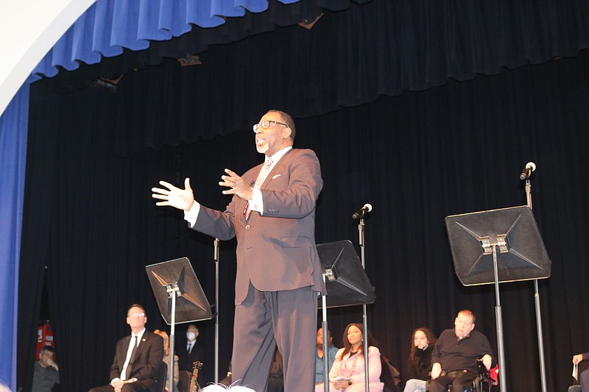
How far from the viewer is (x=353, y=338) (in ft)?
21.1

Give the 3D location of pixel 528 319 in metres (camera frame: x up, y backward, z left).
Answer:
(-1.19, -6.46, -2.26)

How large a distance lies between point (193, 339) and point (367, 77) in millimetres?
4106

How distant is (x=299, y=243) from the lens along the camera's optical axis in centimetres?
311

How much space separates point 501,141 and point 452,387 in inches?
105

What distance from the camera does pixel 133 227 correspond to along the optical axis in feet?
28.0

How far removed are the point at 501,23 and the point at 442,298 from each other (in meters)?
2.97

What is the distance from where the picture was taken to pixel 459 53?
558 cm

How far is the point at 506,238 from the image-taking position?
358 centimetres

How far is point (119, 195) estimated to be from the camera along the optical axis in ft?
27.6

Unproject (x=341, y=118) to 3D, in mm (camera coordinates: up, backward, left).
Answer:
(931, -8000, -567)

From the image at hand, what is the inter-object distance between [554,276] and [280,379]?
9.25 ft

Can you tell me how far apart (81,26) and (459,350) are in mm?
4052

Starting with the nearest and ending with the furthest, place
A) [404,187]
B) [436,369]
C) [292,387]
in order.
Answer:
[292,387], [436,369], [404,187]

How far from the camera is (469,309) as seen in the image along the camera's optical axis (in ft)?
22.4

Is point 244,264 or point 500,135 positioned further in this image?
point 500,135

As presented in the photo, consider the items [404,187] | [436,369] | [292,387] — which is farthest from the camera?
[404,187]

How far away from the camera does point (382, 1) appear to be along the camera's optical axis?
19.9 feet

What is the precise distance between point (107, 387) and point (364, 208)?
306cm

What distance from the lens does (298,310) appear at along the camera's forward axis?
301 cm

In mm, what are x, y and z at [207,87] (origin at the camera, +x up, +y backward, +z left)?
(1117, -6922, 901)
